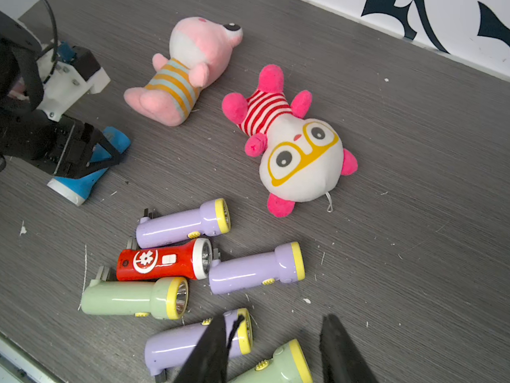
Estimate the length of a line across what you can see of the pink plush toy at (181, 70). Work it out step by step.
Physical size ≈ 17.4 cm
Edge pixels: (147, 116), (218, 23)
Size in the image = √((218 - 147)² + (116 - 23)²) = 117 px
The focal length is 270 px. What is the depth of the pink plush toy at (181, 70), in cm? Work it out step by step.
Depth = focal length · physical size / size in the image = 270 · 17.4 / 117 = 40.2 cm
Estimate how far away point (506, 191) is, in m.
0.418
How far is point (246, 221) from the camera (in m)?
0.399
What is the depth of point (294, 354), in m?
0.300
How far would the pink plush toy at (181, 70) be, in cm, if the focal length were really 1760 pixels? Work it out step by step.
Depth = focal length · physical size / size in the image = 1760 · 17.4 / 117 = 261.7 cm
